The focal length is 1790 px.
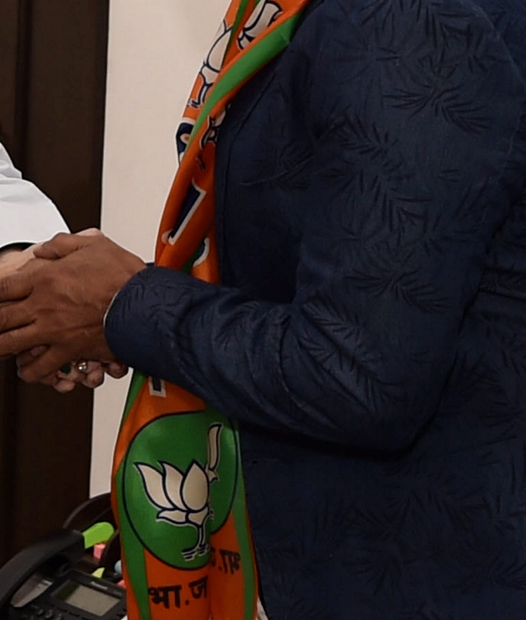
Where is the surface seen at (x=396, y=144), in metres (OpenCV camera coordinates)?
(0.12, -0.14, 1.57)

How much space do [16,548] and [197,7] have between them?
4.55ft

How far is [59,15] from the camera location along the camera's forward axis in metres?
3.83

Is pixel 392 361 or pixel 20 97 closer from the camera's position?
pixel 392 361

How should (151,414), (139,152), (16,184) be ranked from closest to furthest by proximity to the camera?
(151,414) → (16,184) → (139,152)

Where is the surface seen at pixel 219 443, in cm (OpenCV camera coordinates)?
(-5, 14, 193)

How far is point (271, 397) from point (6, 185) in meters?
0.90

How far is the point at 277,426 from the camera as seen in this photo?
5.53 ft

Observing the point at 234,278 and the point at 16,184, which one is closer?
the point at 234,278

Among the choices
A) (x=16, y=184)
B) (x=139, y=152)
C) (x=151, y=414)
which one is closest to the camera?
(x=151, y=414)

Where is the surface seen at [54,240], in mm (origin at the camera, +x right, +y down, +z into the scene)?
(-246, -82, 2107)

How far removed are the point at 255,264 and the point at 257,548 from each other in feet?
0.91

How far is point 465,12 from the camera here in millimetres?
1582

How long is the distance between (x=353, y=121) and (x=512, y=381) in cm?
28

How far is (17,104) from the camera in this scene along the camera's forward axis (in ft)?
12.8

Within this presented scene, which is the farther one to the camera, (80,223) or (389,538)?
(80,223)

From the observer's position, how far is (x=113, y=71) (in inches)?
140

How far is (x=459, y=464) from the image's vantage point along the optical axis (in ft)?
5.49

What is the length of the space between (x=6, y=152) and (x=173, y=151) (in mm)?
330

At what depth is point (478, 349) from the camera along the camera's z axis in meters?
1.66

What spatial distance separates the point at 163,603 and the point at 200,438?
0.63 feet

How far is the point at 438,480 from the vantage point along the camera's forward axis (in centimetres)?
168

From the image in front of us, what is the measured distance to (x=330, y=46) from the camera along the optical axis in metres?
1.62
